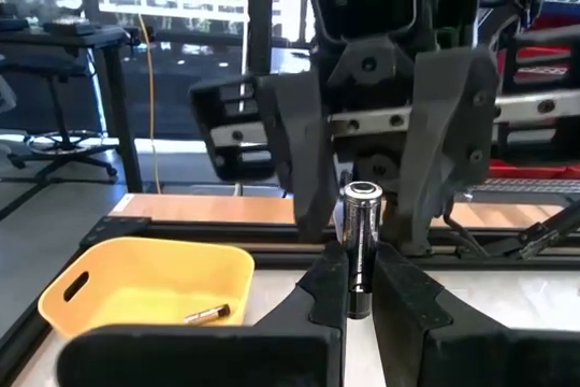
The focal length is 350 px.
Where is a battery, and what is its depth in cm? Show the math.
Pixel: (361, 191)
Edge pixels: (357, 318), (363, 182)
Apparent size = √((363 - 357)² + (318 - 182)²) = 136 px
Actual size ≈ 3.8 cm
Distance from the camera = focal length · actual size / apparent size = 350 · 3.8 / 136 = 9.8 cm
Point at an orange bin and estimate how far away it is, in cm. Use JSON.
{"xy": [139, 281], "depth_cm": 33.1}
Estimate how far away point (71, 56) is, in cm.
213.1
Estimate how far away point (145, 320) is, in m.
0.309
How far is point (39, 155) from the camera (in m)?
2.280
